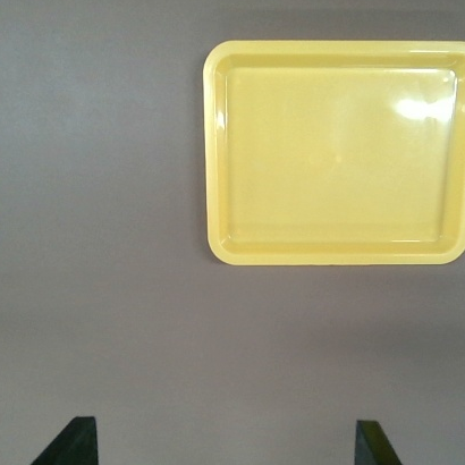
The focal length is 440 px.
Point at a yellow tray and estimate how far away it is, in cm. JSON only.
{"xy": [343, 144], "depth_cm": 55.6}
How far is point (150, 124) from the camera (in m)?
0.546
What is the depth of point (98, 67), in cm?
52.9
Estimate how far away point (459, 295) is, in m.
0.605
